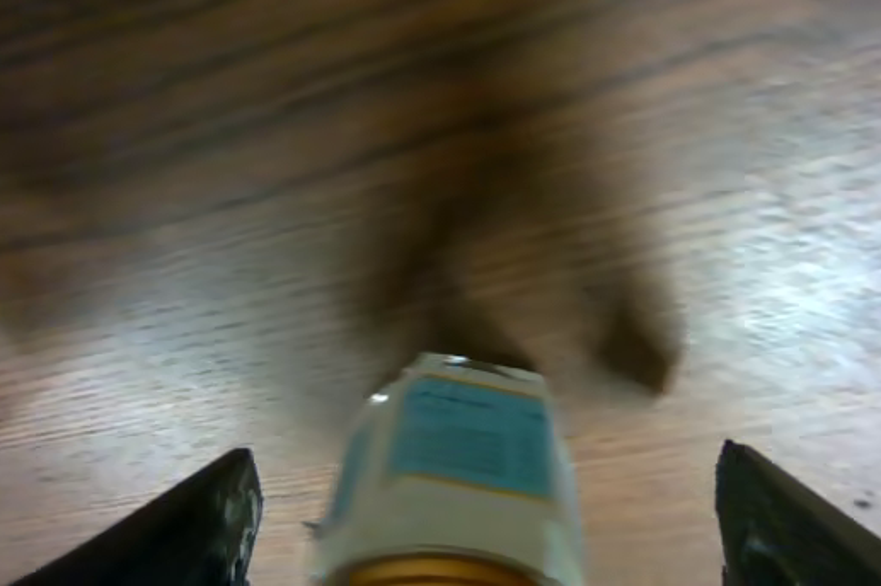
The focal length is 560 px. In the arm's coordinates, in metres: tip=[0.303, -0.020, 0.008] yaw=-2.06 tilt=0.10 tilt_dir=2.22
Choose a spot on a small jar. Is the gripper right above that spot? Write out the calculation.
Small jar: at (460, 459)
Going straight down, the gripper lands at: (470, 402)
Gap right in the picture ≈ 0.000 m
Gap up in the picture ≈ 0.013 m, after correcting for the viewing angle (in raw pixels, the point is below the landing spot)
Picture right, in the arm's axes = (cos(yaw), sin(yaw)) = (cos(-2.06), sin(-2.06)) = (-0.470, -0.883)
Picture up, in the arm's axes = (-sin(yaw), cos(yaw)) = (0.883, -0.470)
Move = gap right * picture right + gap up * picture up = 0.000 * (-0.470, -0.883) + 0.013 * (0.883, -0.470) = (0.011, -0.006) m
Goal = tip + move = (0.303, -0.020) + (0.011, -0.006) = (0.314, -0.026) m
Distance to move = sqrt(0.011^2 + (-0.006)^2) = 0.013 m
Lined up (within 0.02 m)? 0.013 < 0.02, so yes
